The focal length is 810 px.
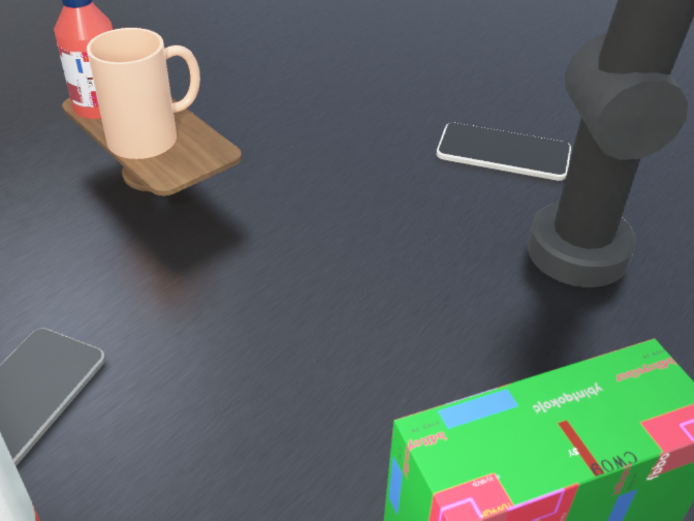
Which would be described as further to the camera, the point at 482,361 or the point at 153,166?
the point at 153,166

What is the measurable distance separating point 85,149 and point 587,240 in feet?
1.896

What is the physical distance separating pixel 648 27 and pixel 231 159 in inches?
16.35

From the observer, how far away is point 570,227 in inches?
30.71

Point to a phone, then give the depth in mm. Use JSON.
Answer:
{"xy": [505, 151], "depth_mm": 950}

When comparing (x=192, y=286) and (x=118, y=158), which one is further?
(x=118, y=158)

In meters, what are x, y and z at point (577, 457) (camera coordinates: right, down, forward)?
(0.111, 0.095, 0.390)

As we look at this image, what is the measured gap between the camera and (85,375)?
69.0cm

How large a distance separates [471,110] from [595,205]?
1.055 feet

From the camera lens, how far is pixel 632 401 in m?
0.416

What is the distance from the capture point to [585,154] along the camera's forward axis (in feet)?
2.384

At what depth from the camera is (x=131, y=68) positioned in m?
0.765

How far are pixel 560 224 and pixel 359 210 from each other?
0.213m

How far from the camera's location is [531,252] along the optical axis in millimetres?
817

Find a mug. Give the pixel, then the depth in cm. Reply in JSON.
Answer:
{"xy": [137, 90], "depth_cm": 78.2}

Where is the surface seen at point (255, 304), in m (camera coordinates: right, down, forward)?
(-0.087, 0.042, 0.769)

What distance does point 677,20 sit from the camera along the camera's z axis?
62.7 centimetres

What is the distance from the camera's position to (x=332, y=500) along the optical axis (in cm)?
61.7

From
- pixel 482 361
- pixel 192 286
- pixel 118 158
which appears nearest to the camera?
pixel 482 361
